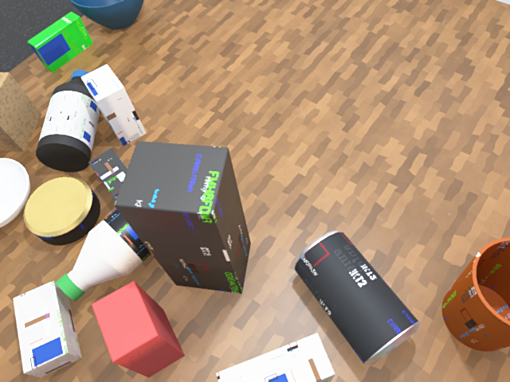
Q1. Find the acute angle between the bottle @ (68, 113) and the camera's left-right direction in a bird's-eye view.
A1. 88°

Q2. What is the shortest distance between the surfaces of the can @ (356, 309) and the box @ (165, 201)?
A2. 5.6 cm

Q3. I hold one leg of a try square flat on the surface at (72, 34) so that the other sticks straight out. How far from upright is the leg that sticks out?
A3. 90°

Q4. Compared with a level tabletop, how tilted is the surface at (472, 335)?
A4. 87°

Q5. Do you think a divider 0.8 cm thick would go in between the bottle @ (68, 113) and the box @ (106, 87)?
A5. no

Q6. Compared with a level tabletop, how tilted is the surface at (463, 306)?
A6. 87°

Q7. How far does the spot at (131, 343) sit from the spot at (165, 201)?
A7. 13.2 cm

